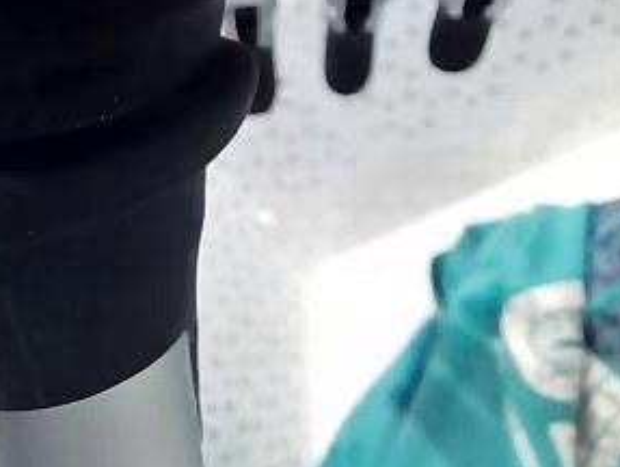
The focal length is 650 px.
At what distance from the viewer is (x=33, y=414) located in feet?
0.22

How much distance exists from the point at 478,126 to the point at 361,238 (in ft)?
0.26

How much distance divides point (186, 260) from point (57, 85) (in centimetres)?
2.5

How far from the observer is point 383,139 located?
0.28 metres

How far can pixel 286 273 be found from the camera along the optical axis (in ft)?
1.08

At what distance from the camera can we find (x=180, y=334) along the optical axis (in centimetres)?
7.2

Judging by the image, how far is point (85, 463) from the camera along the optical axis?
0.07 m

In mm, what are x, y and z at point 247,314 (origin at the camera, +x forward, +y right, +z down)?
(317, -31, 39)

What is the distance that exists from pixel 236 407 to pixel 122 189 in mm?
251

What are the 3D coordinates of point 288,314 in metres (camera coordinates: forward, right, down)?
(0.327, -0.011, 0.040)

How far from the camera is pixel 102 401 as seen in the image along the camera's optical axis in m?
0.07

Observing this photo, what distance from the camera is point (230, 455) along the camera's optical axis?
283mm

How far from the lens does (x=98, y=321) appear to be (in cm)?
6.3

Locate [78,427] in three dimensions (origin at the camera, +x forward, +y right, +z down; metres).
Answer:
(0.069, -0.024, 0.020)

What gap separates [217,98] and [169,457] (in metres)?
0.04

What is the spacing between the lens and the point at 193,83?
0.06m
